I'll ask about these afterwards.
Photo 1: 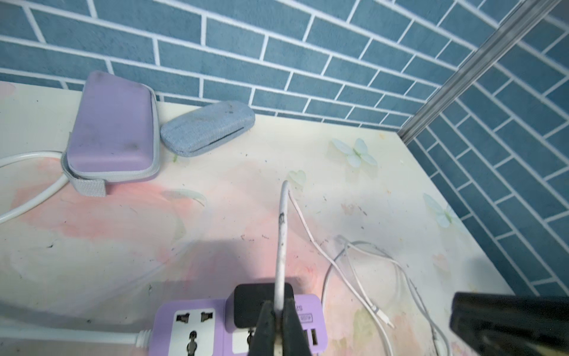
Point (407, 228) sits 372 millimeters from the camera.
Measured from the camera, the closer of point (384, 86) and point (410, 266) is point (410, 266).
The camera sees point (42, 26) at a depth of 232 millimeters.
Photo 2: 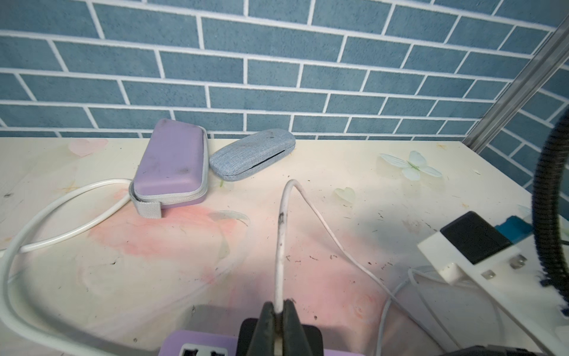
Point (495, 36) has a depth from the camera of 348 millimeters.
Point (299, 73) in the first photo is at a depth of 371 millimeters.
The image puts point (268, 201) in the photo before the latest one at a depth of 293 millimeters.
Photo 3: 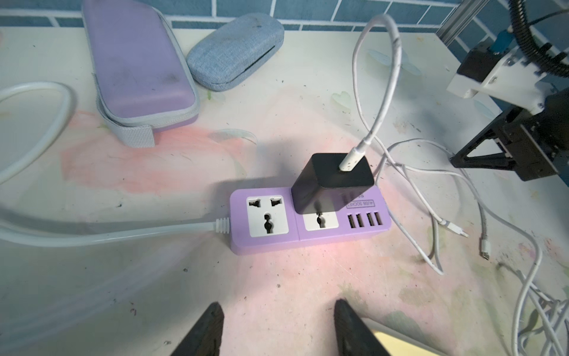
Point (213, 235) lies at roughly 179 millimeters from the camera.
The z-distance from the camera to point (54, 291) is 138 millimeters.
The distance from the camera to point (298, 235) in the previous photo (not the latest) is 244 millimeters.
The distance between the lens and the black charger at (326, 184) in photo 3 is 136 millimeters.
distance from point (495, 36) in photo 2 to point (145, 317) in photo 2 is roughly 630 millimeters
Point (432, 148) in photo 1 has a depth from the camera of 538 millimeters.
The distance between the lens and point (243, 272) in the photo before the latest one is 207 millimeters.
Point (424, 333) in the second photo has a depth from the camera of 191 millimeters.
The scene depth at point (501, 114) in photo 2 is 439 millimeters.
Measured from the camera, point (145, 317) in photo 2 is 171 millimeters away.
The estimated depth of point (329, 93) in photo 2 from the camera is 366 millimeters.
